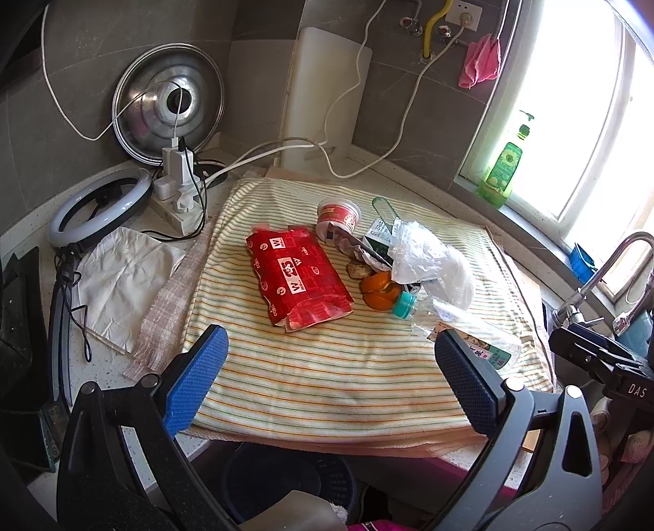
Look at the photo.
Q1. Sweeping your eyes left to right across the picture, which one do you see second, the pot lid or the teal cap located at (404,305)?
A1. the teal cap

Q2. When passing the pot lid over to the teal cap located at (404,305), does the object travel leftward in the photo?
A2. no

